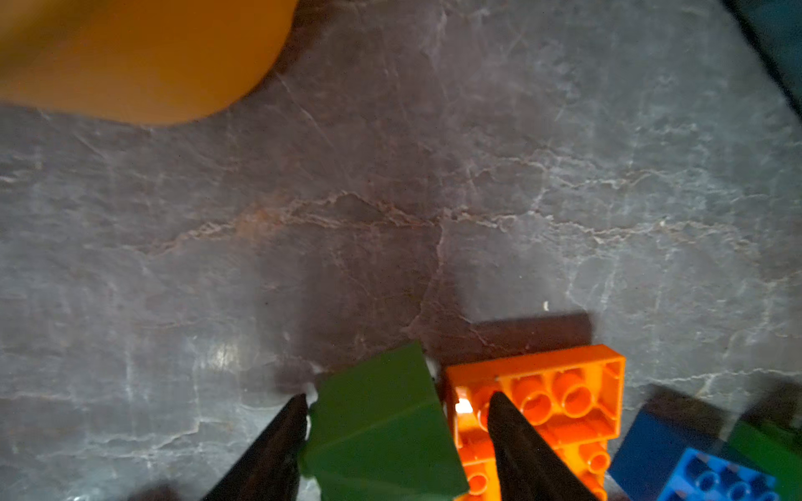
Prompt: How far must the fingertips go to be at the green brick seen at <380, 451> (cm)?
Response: 1.7

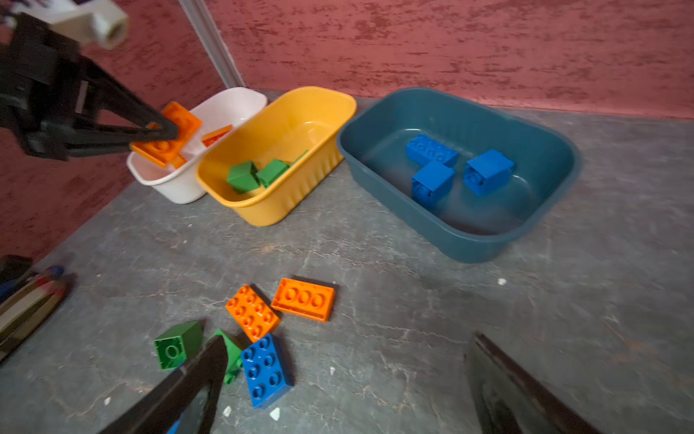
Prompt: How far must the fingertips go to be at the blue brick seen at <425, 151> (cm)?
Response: 29.7

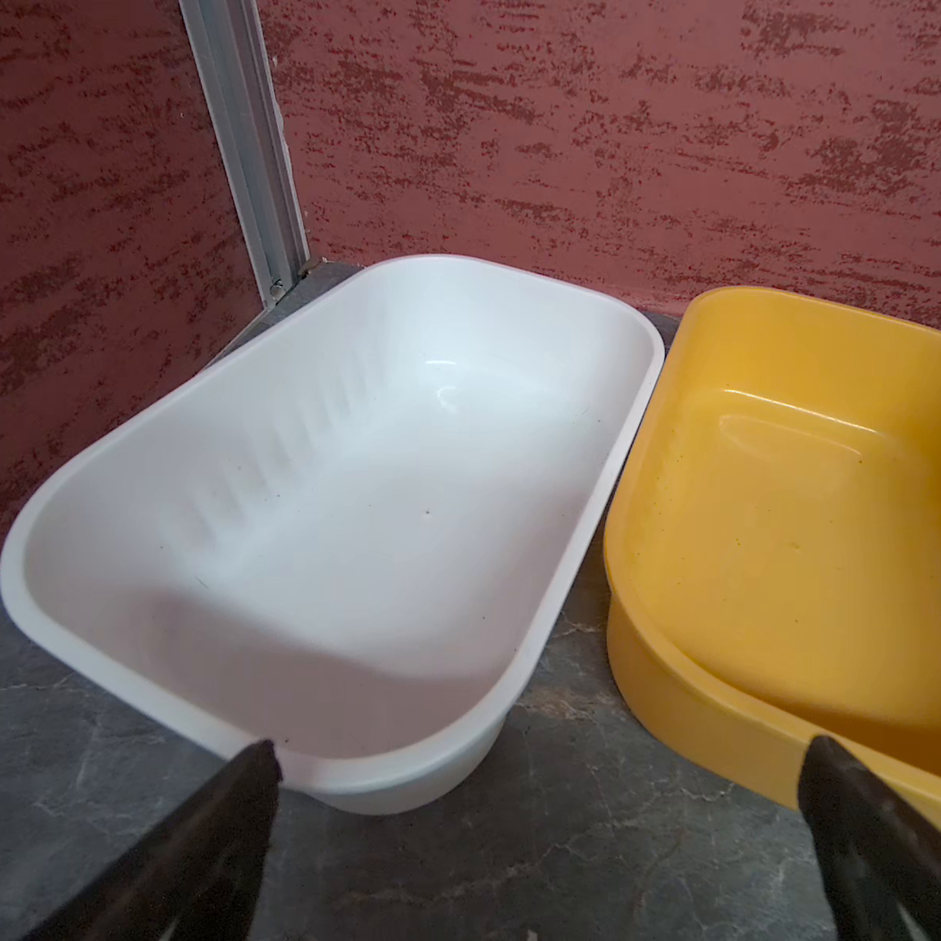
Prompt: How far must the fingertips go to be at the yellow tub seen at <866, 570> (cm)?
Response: 21.4

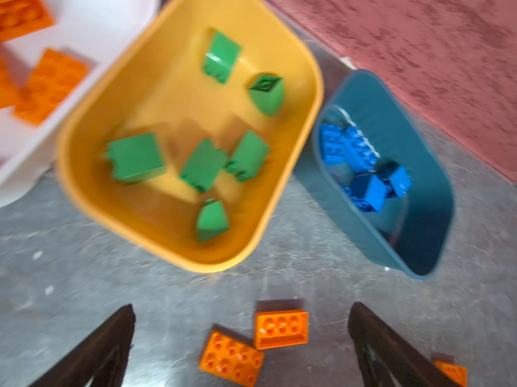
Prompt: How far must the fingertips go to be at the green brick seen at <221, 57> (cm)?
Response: 24.1

